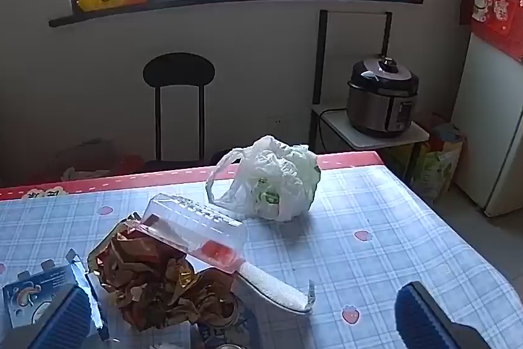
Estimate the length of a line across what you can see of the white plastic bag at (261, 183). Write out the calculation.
Physical size ≈ 14.4 cm
Edges: (252, 218), (274, 138)
Size in pixels = √((274 − 252)² + (218 − 138)²) = 83 px
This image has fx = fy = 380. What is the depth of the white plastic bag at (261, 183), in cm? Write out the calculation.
Depth = focal length × physical size / size in pixels = 380 × 14.4 / 83 = 65.9 cm
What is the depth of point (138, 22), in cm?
123.6
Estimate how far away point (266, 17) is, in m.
1.38
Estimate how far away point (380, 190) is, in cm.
69.3
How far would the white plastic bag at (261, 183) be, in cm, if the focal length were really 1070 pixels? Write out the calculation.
Depth = focal length × physical size / size in pixels = 1070 × 14.4 / 83 = 185.6 cm
